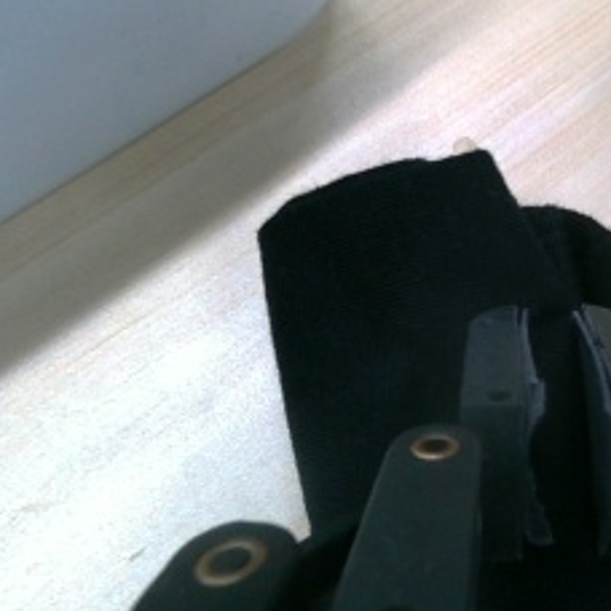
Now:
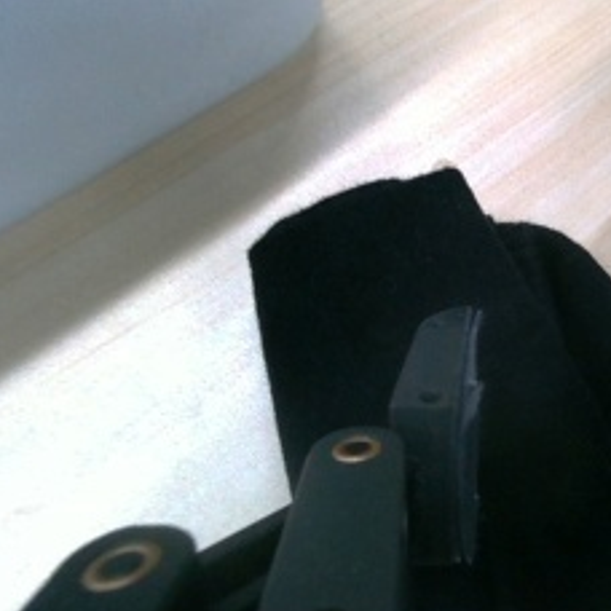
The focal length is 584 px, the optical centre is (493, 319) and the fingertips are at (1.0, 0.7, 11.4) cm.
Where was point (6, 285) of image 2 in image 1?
[12, 275]
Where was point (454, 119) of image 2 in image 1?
[475, 94]
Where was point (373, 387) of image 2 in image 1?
[395, 378]
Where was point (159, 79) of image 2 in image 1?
[161, 55]
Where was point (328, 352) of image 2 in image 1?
[342, 343]
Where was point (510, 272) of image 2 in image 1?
[540, 259]
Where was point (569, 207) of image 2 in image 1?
[598, 187]
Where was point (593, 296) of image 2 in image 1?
out of view
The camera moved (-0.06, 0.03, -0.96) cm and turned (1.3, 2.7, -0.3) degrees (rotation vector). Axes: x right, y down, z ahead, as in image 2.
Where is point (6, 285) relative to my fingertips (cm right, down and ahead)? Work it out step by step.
Same point in image 1: (12, 275)
Lens distortion: small
Corrected for the turn = (12, 275) rotated by (-1.3, -2.7, 0.3) degrees = (-35, 284)
Parallax in x = -35 - 6 = -41 px
Pixels from centre = -35 - 493 = -528 px
Depth = (focal length * move right - pixels from centre * move ahead) / parallax = (584 * (-0.06) - (-528) * (-0.96)) / (-41) = (-35.04 - 506.88) / (-41) = -541.92 / (-41) = 13.2 cm
Right of the camera = (x - centre x) * depth / focal length = (6 - 493) * 13.2 / 584 = -11.0 cm
Down from the camera = (y - centre y) * depth / focal length = (285 - 319) * 13.2 / 584 = -0.8 cm
From the fingertips = (right, down, depth) - fingertips = (-11.0, -0.8, 13.2) - (1.0, 0.7, 11.4) = (-12.0, -1.5, 1.8) cm
Would the fingertips close on that exact spot? no
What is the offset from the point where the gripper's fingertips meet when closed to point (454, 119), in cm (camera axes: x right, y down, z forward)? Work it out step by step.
Same point in image 1: (475, 94)
Lens distortion: small
Corrected for the turn = (475, 94) rotated by (-1.3, -2.7, 0.3) degrees = (449, 108)
Parallax in y = 108 - 119 = -11 px
Pixels from centre = 108 - 319 = -211 px
Depth = (focal length * move down - pixels from centre * move ahead) / parallax = (584 * 0.03 - (-211) * (-0.96)) / (-11) = (17.52 - 202.56) / (-11) = -185.04 / (-11) = 16.8 cm
Right of the camera = (x - centre x) * depth / focal length = (454 - 493) * 16.8 / 584 = -1.1 cm
Down from the camera = (y - centre y) * depth / focal length = (119 - 319) * 16.8 / 584 = -5.8 cm
From the fingertips = (right, down, depth) - fingertips = (-1.1, -5.8, 16.8) - (1.0, 0.7, 11.4) = (-2.1, -6.5, 5.4) cm
Would the fingertips close on that exact spot? no
